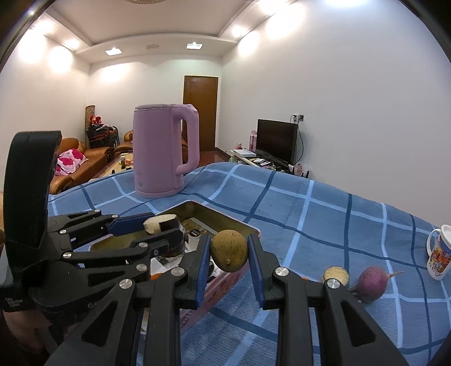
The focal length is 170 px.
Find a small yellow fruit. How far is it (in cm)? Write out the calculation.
Pixel: (229, 245)
Edges: (229, 229), (229, 272)
Size in the image = 272 - 229 = 43 px
Real size ≈ 2.9 cm
Distance from the camera = focal length × real size / size in the image = 170 × 2.9 / 43 = 11.5 cm
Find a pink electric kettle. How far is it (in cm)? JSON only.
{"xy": [160, 169], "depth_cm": 38.5}
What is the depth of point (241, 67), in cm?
268.6
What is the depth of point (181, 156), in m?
0.41
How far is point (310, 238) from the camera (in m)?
0.29
